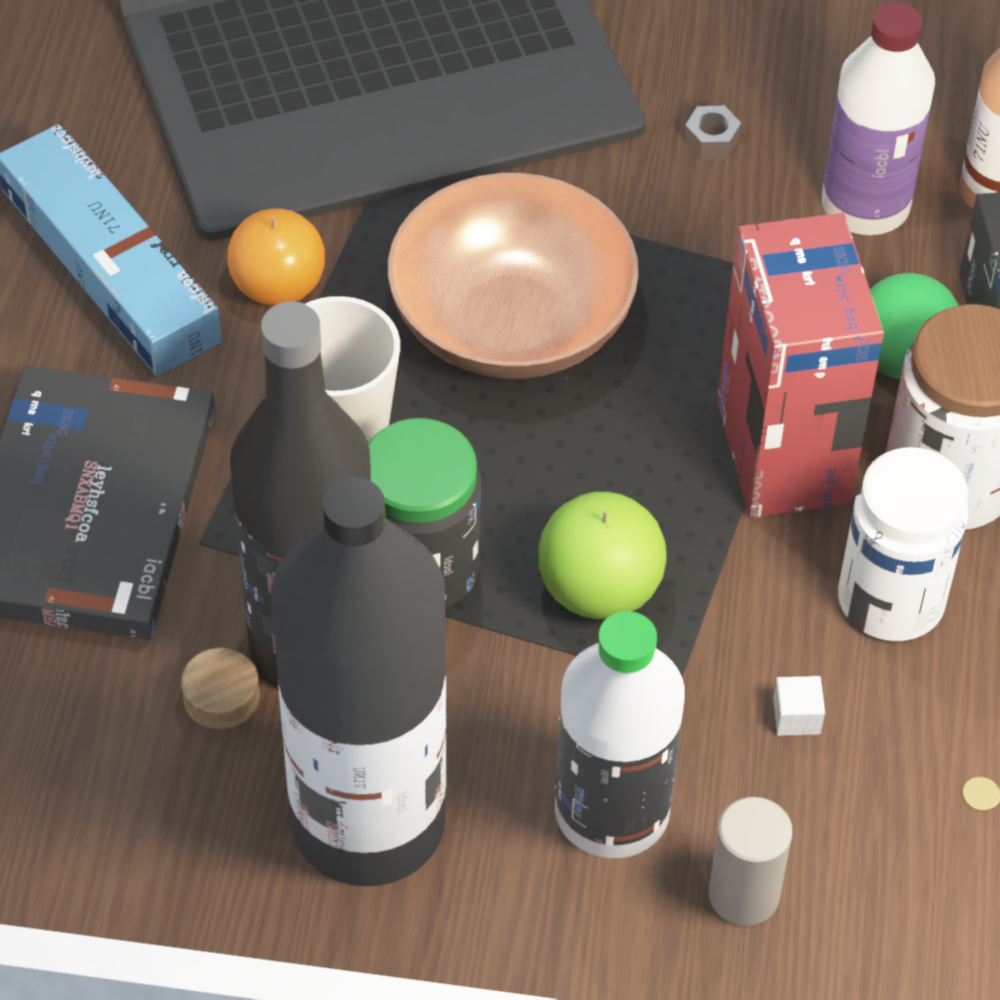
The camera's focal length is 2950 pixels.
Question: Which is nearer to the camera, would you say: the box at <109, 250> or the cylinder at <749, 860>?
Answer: The cylinder

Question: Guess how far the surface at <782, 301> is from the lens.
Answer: 1.68m

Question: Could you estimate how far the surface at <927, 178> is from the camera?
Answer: 1.97m

